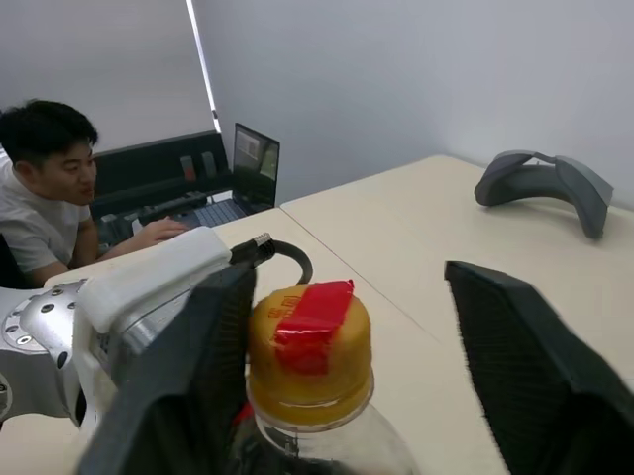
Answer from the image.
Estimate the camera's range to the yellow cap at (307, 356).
3.1 in

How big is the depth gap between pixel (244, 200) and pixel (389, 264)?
19.7 in

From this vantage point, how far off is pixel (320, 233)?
23.1 in

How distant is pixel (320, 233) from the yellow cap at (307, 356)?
20.0 in

